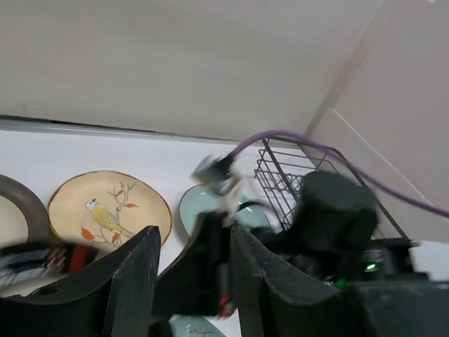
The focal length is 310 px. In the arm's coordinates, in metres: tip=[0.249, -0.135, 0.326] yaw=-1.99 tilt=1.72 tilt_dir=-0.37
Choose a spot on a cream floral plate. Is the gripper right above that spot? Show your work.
Cream floral plate: pixel (100, 207)
Where the gripper would land: below the picture
Error right in the picture ≈ -0.069 m
Error up in the picture ≈ 0.282 m
Picture right, in the arm's axes = (cos(yaw), sin(yaw)) = (cos(-1.99), sin(-1.99)) = (-0.407, -0.913)
Picture up, in the arm's axes = (-sin(yaw), cos(yaw)) = (0.913, -0.407)
Move = error right × picture right + error up × picture up = -0.069 × (-0.407, -0.913) + 0.282 × (0.913, -0.407) = (0.286, -0.052) m
Target = tip + move = (0.249, -0.135) + (0.286, -0.052) = (0.535, -0.187) m
Length of the move = √(0.286² + (-0.052)²) = 0.291 m
Lined up (within 0.02 m)? 0.291 ≥ 0.02, so no
